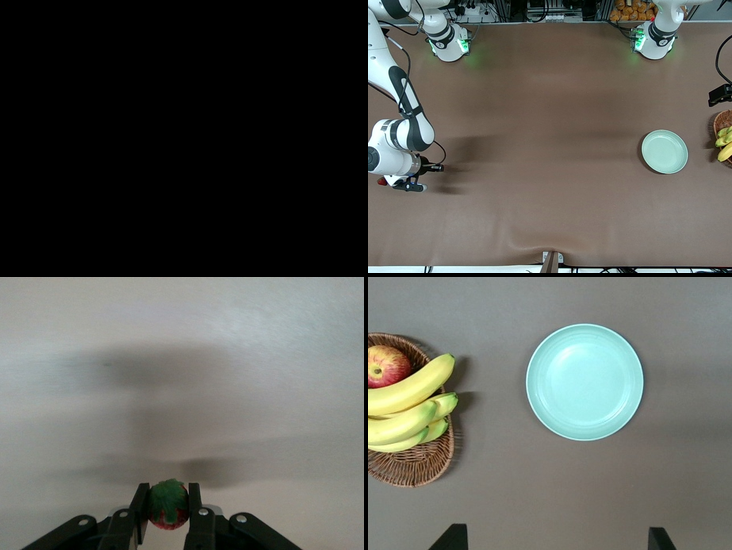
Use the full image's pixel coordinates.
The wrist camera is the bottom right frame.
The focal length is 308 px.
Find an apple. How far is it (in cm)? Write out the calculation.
Position in the image: (381, 365)
Opposite edges: (383, 345), (383, 386)
Size in pixels = 386 - 345 = 41 px
Physical size: about 6.5 cm
Depth = focal length * physical size / size in pixels = 308 * 6.5 / 41 = 48.8 cm
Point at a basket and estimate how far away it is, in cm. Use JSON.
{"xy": [408, 464], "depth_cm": 58.7}
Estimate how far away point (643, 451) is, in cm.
57.7
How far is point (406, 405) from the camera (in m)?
0.480
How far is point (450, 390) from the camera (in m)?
0.556
